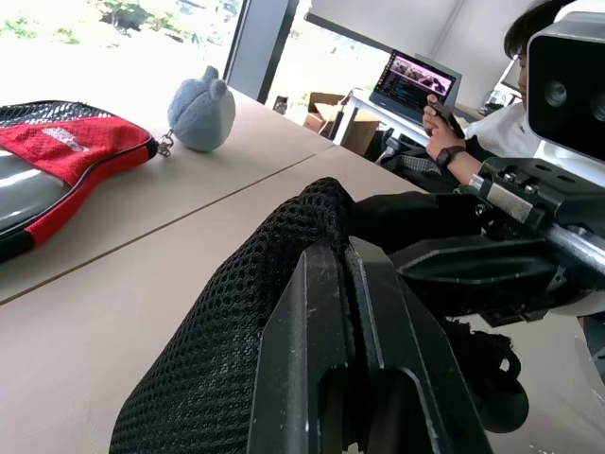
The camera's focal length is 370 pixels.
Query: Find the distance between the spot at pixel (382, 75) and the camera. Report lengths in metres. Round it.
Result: About 1.23 m
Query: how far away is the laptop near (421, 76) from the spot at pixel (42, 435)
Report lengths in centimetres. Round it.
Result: About 132 cm
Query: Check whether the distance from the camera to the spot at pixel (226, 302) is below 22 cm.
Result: Yes
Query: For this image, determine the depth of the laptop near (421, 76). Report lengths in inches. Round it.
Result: About 48 in
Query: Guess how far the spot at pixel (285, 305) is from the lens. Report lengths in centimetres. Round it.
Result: About 7 cm
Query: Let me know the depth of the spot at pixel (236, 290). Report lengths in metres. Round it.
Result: About 0.10 m
